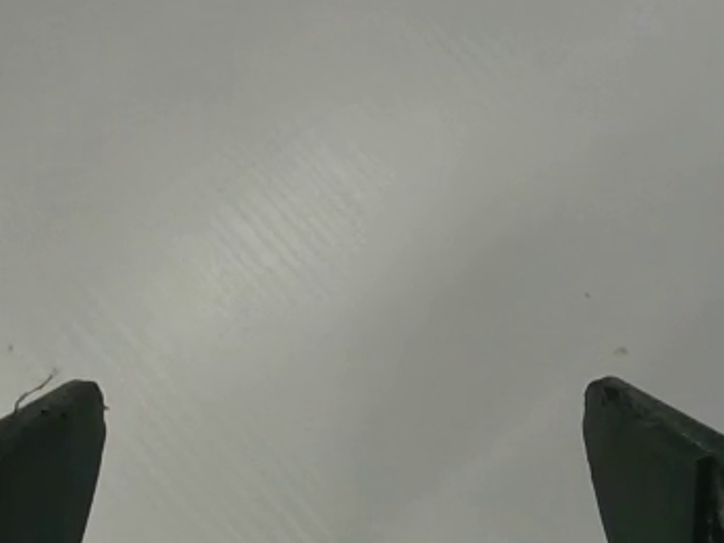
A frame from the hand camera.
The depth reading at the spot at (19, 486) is 11.0 cm.
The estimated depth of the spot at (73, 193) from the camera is 28.1 cm.
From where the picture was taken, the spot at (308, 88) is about 28.7 cm away.
